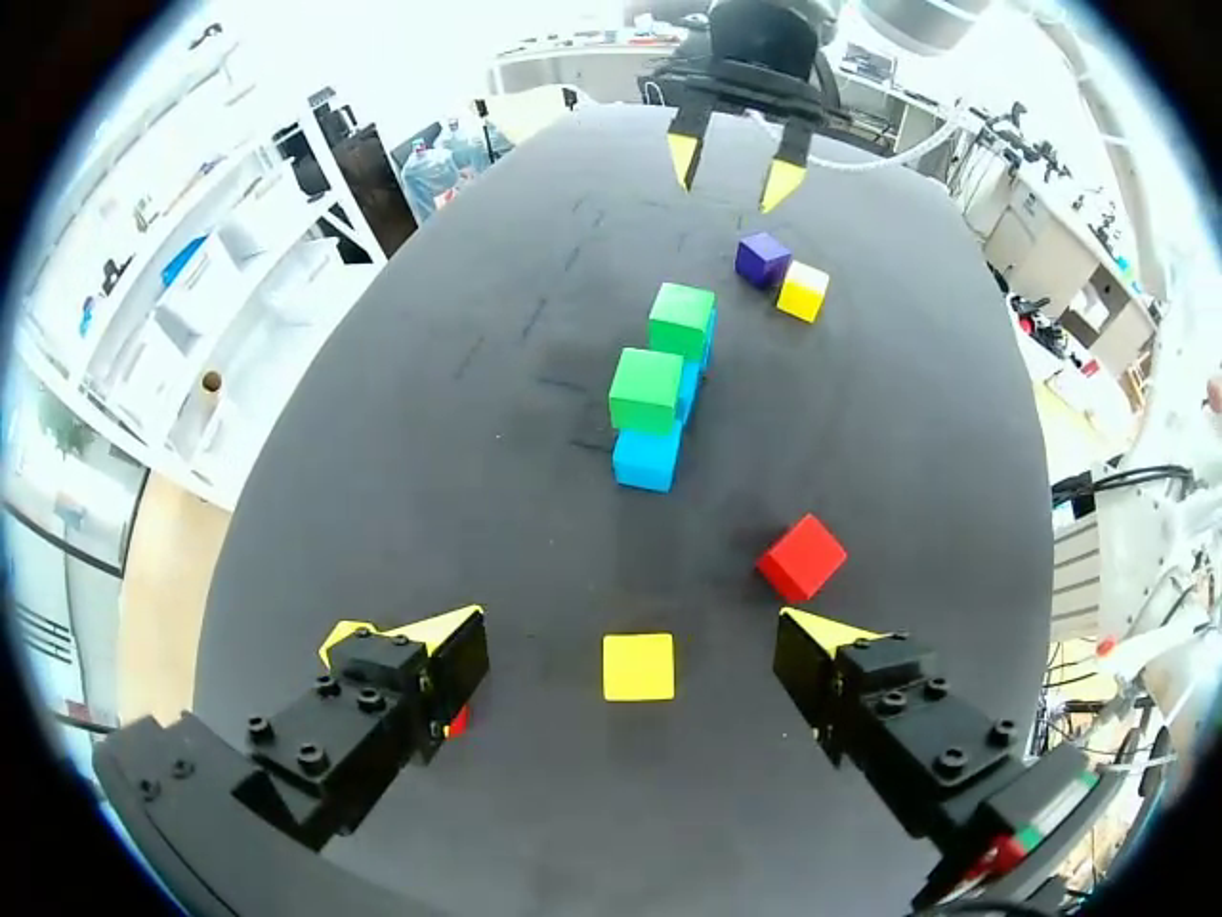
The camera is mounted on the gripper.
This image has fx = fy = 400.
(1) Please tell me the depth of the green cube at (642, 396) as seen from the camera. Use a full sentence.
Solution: The camera sees the green cube at (642, 396) at a depth of 17.8 centimetres.
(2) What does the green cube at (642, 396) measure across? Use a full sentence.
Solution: The estimated width of the green cube at (642, 396) is 2.9 centimetres.
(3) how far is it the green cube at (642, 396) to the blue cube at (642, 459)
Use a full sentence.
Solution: A string stretched from the green cube at (642, 396) to the blue cube at (642, 459) would measure 3.4 centimetres.
